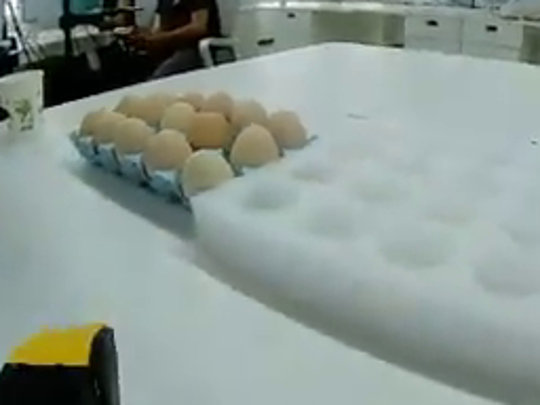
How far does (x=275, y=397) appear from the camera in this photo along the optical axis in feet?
0.62

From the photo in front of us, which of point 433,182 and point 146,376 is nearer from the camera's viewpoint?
point 146,376

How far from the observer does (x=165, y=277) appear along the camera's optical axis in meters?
0.28

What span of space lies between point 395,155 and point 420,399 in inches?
8.77

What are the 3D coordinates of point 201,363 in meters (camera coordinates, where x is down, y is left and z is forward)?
(0.080, 0.036, 0.211)

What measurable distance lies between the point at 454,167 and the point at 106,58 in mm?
2221

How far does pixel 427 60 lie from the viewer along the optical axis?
0.92m

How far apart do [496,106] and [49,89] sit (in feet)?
7.12

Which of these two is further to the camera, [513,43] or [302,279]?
[513,43]

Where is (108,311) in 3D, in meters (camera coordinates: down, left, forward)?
(0.066, 0.097, 0.247)

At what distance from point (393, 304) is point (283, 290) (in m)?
0.07

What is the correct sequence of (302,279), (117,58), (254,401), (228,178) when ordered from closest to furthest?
(254,401), (302,279), (228,178), (117,58)

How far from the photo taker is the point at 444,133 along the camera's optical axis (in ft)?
1.58

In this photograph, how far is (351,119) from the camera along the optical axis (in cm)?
55.3

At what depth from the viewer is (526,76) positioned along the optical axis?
29.28 inches

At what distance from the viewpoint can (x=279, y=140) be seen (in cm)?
38.2

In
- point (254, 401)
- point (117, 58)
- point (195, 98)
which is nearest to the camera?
point (254, 401)

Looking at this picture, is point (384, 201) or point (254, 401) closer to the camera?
point (254, 401)

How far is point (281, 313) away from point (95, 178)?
265mm

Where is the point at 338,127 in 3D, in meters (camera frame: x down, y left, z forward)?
(-0.089, -0.081, 0.521)

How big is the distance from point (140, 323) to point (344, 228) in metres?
0.13

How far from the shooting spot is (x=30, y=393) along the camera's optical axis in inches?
3.33

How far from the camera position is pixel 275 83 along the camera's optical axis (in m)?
0.77
